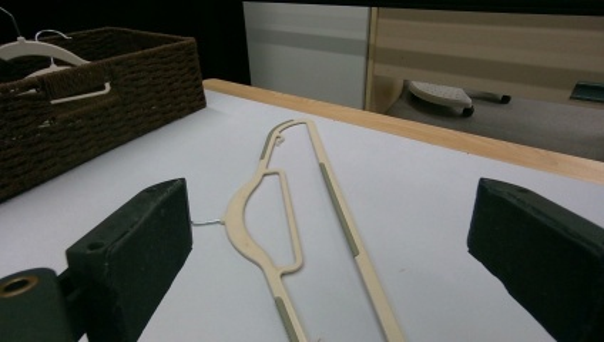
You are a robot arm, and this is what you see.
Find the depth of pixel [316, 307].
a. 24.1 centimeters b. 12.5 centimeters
a
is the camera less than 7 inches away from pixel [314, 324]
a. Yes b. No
b
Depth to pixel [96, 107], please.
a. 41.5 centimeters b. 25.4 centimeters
a
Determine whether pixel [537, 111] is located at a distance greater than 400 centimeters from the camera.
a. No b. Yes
a
